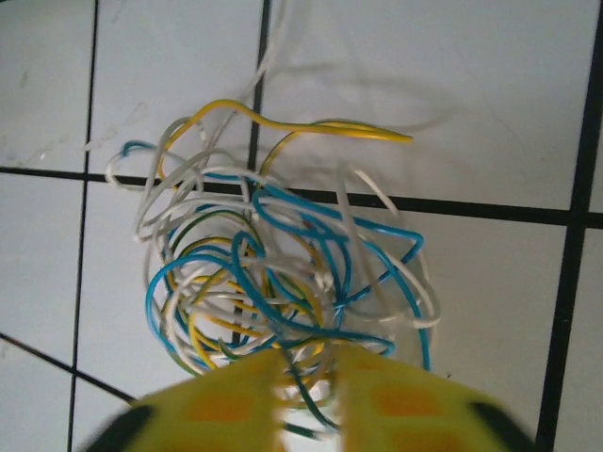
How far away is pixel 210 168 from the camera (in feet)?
0.46

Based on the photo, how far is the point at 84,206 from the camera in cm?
18.4

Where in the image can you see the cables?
[283, 273]

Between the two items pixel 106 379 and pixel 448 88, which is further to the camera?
pixel 106 379

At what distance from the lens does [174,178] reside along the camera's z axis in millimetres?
136

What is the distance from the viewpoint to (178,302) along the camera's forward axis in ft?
0.42

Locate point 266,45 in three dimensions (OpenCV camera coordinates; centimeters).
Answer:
(-1.3, -6.6, 13.3)

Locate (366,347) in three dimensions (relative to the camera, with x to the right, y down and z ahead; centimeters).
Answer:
(2.0, 3.6, 11.3)

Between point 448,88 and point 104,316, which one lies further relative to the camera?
point 104,316

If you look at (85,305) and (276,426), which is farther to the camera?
(85,305)

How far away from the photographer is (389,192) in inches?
4.45

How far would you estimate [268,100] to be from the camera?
13.3cm

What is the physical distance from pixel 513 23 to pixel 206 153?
0.11 metres

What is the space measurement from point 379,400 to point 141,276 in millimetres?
130

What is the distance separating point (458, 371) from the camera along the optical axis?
0.10m

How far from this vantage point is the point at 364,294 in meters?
0.11

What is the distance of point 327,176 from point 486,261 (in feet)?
0.18

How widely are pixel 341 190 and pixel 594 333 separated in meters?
0.07
